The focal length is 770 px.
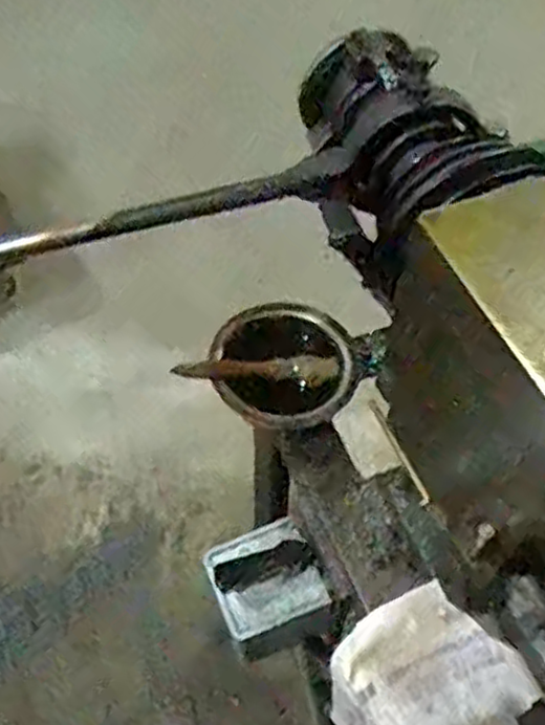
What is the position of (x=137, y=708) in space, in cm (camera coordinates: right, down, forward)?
(-21.9, 56.2, 124.1)

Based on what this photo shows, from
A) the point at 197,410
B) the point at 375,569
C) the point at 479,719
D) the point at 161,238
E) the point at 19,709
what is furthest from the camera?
the point at 197,410

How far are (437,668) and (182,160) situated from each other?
0.584 metres

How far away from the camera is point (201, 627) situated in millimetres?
1274

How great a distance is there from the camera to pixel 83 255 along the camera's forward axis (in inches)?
58.21

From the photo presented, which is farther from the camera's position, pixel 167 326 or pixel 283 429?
pixel 167 326

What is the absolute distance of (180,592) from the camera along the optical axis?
128.4 cm

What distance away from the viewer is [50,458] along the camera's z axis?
154.1 cm

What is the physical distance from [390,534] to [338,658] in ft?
0.371

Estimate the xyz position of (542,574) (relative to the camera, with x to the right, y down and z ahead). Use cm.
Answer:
(17.7, 14.0, 50.3)

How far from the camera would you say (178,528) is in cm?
142.4

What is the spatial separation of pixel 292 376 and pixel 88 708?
0.819 m

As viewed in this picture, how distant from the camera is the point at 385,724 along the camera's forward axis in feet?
1.963

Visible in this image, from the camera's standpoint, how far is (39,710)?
1.244m

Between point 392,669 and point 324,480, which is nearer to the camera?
point 392,669

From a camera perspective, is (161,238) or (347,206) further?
(161,238)

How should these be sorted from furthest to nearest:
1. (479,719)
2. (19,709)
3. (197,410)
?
(197,410), (19,709), (479,719)

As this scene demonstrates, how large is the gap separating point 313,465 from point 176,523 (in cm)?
80.2

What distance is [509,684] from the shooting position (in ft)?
1.804

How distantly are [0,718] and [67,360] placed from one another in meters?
0.670

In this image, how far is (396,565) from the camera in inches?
25.66

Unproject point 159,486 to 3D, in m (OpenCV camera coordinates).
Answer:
(-0.222, 0.245, 1.512)

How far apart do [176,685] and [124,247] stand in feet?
2.545
